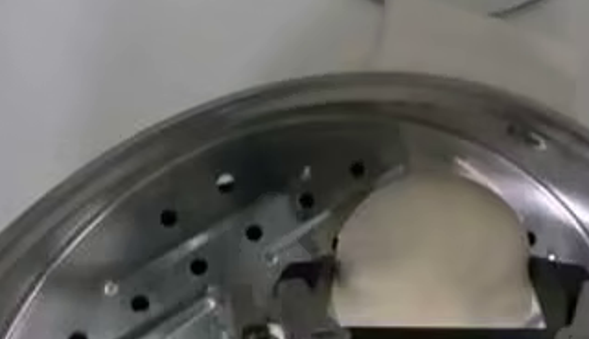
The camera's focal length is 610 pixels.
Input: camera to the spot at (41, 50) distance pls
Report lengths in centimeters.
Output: 38.3
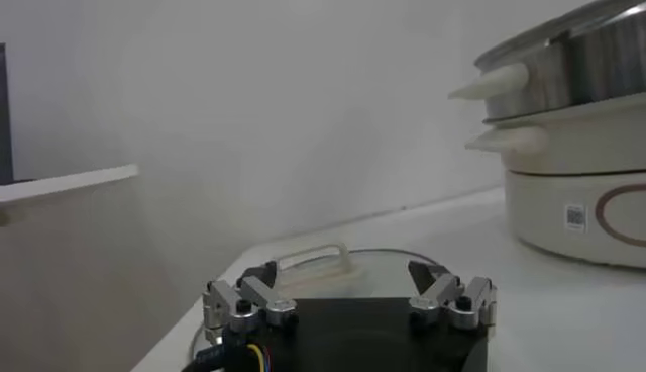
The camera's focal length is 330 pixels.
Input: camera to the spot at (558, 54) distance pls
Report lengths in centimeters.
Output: 26.6
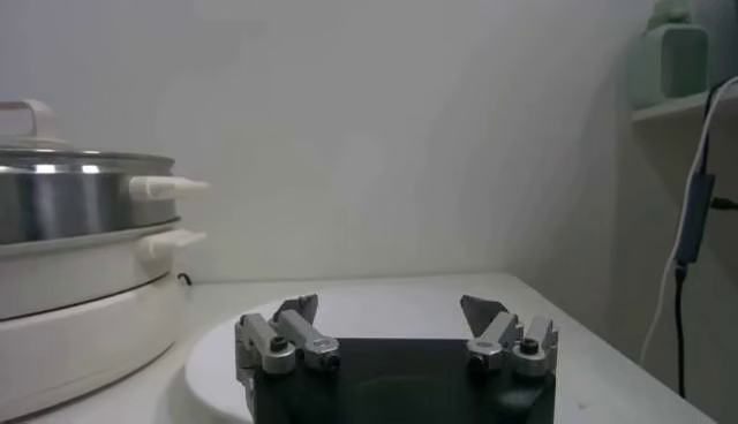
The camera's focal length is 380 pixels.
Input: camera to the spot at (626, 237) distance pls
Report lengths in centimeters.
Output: 72.9
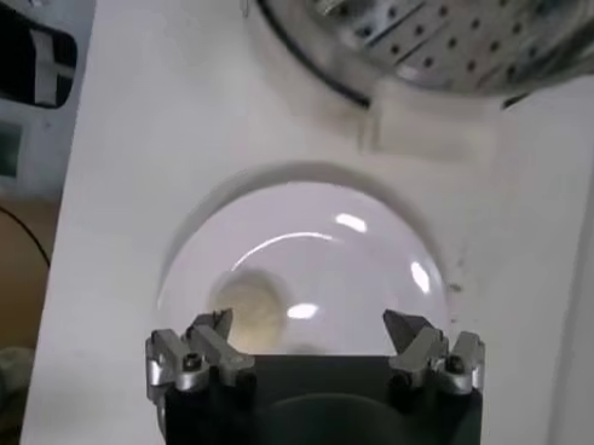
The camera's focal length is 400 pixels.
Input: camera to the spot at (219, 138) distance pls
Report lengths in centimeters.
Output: 42.1
